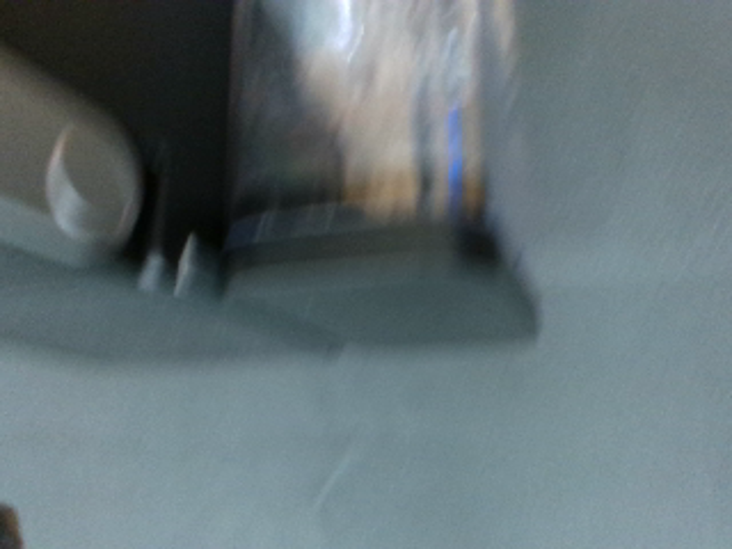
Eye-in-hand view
Please report the distance between the lens and the surface at [689, 440]. Measure in inches. Reply in plain English.
The surface at [689, 440] has a depth from the camera of 12.9 inches.
If you measured straight from the surface at [252, 431] to the surface at [689, 440] with a ruler, what would you get (inches)? Reply in plain English.
The Euclidean distance from the surface at [252, 431] to the surface at [689, 440] measures 9.0 inches.
Please determine how far apart the surface at [502, 126] and the surface at [33, 367] are. Measure in inches. Reply in plain English.
In the real scene, the surface at [502, 126] and the surface at [33, 367] are separated by 13.4 inches, point to point.
The surface at [639, 149] and the surface at [245, 179]: which of them is farther from the lens? Reply in plain English.
Comparing the surface at [639, 149] with the surface at [245, 179], the object at greater depth is the surface at [639, 149].
